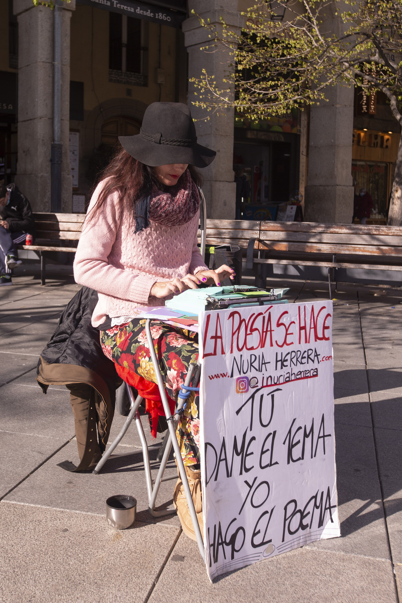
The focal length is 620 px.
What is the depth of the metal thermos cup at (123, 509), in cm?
258.4
